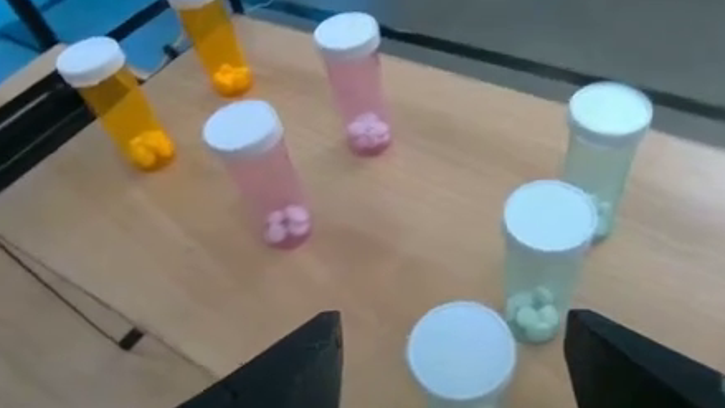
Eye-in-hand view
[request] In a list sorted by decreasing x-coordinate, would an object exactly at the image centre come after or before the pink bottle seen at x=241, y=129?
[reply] Before.
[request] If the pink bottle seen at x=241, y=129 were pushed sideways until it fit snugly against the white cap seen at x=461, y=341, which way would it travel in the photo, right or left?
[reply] Right.
